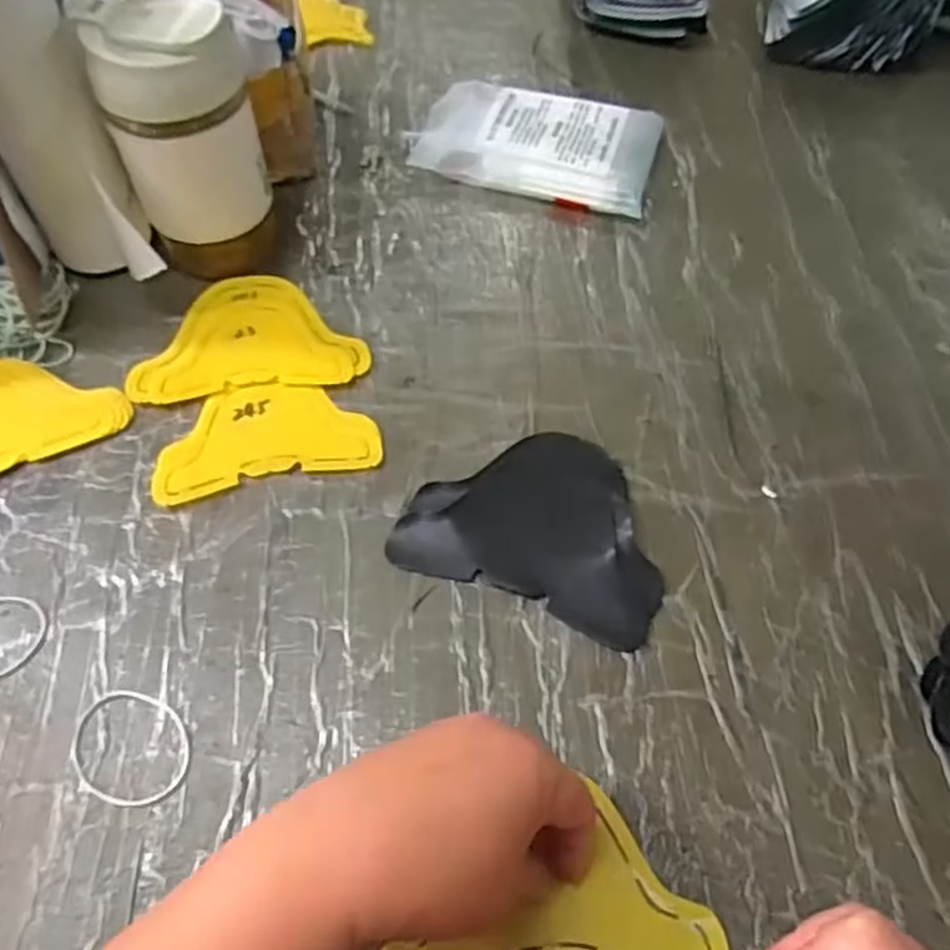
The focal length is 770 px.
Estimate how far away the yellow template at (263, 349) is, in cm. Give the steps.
Endpoints: (124, 383), (372, 355)
Physical size ≈ 16.2 cm
Size in pixels = √((372 − 124)² + (383 − 355)²) = 250 px
Distance from the camera = focal length × physical size / size in pixels = 770 × 16.2 / 250 = 49.9 cm
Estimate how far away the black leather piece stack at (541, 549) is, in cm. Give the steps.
Endpoints: (405, 506), (661, 604)
Physical size ≈ 15.4 cm
Size in pixels = √((661 − 405)² + (604 − 506)²) = 274 px
Distance from the camera = focal length × physical size / size in pixels = 770 × 15.4 / 274 = 43.3 cm
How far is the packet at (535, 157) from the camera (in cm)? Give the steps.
Endpoints: (426, 120), (653, 167)
Physical size ≈ 17.7 cm
Size in pixels = √((653 − 426)² + (167 − 120)²) = 232 px
Distance from the camera = focal length × physical size / size in pixels = 770 × 17.7 / 232 = 58.7 cm
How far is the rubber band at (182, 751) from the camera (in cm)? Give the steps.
Endpoints: (70, 751), (192, 751)
Physical size ≈ 5.8 cm
Size in pixels = 192 − 70 = 122 px
Distance from the camera = focal length × physical size / size in pixels = 770 × 5.8 / 122 = 36.6 cm
